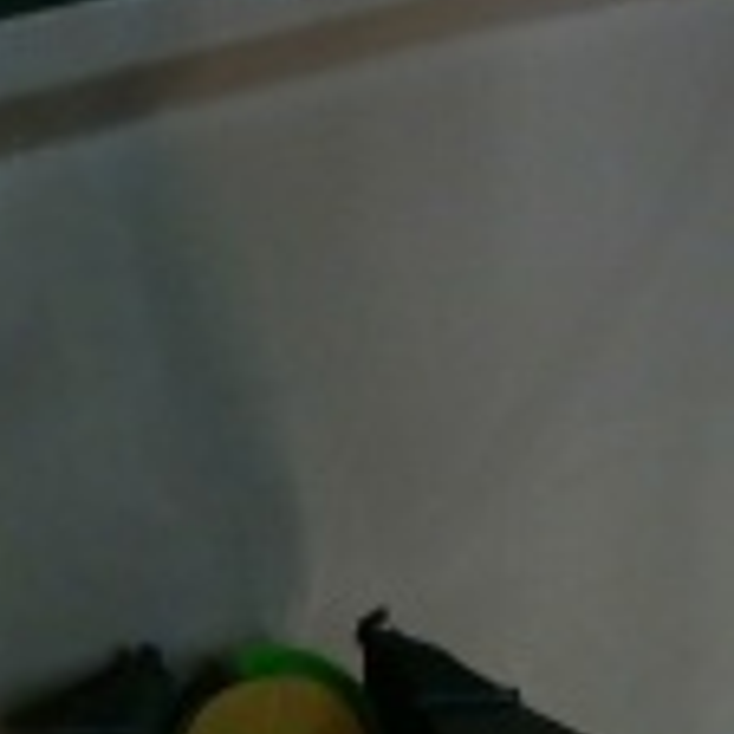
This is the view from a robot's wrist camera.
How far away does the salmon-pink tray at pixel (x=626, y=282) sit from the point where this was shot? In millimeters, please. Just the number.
173
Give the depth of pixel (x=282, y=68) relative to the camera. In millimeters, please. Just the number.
137
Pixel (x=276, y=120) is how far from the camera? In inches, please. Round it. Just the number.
5
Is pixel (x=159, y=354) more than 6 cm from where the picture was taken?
yes
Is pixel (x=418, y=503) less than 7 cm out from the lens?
no
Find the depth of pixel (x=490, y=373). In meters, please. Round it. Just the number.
0.16
